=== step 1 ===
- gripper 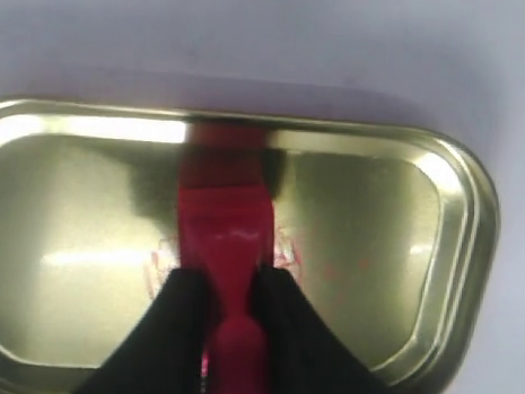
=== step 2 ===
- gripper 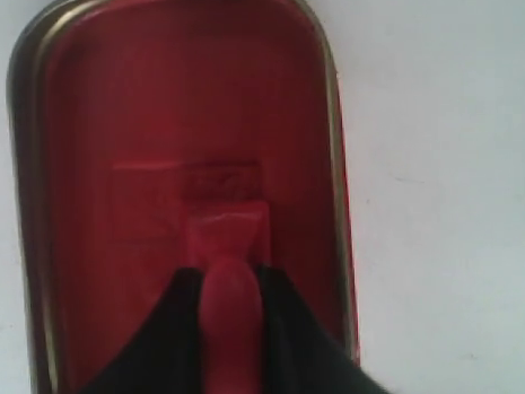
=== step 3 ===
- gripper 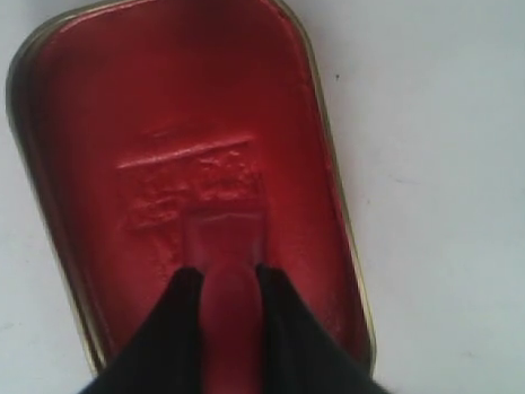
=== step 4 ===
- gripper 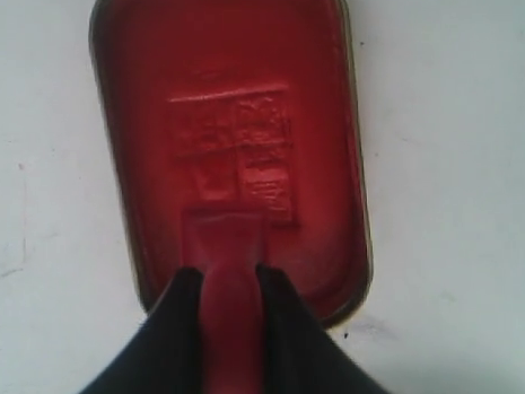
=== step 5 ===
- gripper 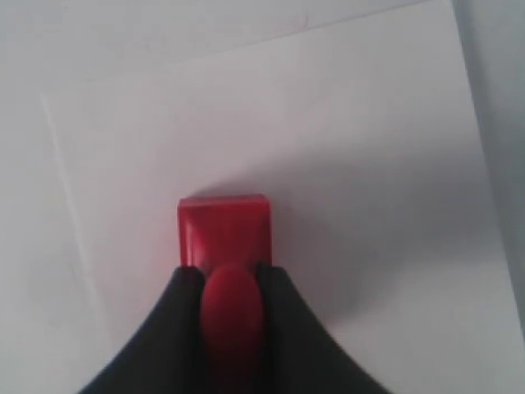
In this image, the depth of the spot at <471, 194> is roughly 0.135 meters.
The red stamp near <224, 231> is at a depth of 0.113 meters.
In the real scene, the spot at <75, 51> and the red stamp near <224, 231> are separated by 0.054 meters, point to point.
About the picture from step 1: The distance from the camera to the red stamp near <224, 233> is 0.115 meters.
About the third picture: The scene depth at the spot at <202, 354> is 0.101 meters.
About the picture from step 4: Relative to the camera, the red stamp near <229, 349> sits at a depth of 0.102 meters.
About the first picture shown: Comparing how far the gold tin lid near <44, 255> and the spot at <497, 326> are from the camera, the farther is the spot at <497, 326>.
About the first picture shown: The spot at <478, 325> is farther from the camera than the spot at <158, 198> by 0.026 meters.
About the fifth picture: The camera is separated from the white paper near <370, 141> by 0.131 meters.
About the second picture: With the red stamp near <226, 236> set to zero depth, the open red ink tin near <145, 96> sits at 0.040 meters.
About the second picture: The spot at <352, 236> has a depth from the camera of 0.178 meters.
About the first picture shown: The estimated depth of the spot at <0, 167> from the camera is 0.126 meters.
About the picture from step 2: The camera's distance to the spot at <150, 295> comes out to 0.160 meters.
